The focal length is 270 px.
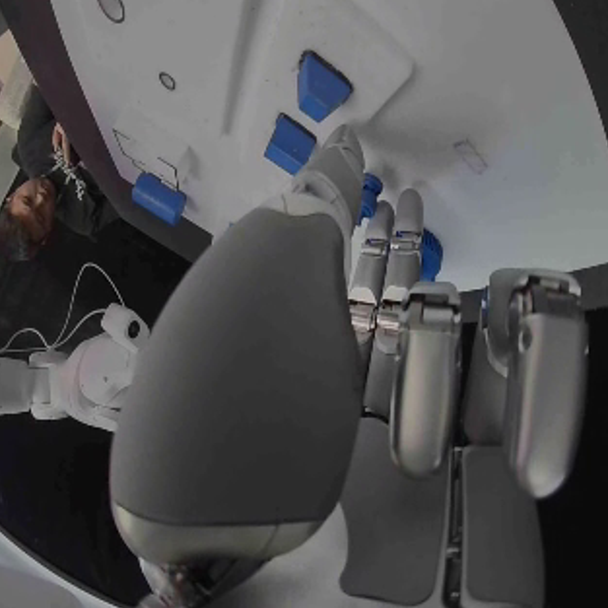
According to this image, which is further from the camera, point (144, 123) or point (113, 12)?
point (144, 123)

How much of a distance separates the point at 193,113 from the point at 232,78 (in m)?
0.045

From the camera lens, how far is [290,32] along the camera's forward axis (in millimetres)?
78

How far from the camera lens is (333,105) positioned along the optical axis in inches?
3.47

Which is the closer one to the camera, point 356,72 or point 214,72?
point 356,72

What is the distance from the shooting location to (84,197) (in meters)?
0.778

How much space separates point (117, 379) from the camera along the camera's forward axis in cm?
27.1

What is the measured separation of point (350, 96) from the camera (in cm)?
9.5

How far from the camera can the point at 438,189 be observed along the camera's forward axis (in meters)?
0.130

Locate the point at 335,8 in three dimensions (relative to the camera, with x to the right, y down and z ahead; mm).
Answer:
(11, -81, 66)

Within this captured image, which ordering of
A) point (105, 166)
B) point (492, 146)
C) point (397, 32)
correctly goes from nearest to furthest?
point (397, 32) < point (492, 146) < point (105, 166)

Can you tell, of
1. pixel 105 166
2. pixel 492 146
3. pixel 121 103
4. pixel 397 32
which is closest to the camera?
pixel 397 32

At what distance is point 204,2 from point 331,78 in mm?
61

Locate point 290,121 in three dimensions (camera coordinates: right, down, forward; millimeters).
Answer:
(-7, -73, 117)

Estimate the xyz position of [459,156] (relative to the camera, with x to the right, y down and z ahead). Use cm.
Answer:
(7.6, -5.6, 10.5)

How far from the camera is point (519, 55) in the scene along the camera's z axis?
54mm

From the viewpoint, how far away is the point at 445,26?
6.1cm

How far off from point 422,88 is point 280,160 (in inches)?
2.85

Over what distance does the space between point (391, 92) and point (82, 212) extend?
47.02 inches

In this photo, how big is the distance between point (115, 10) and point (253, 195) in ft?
0.501

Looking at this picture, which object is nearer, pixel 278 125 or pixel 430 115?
pixel 430 115

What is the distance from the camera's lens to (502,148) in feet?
0.293

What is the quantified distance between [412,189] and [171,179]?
0.650 ft
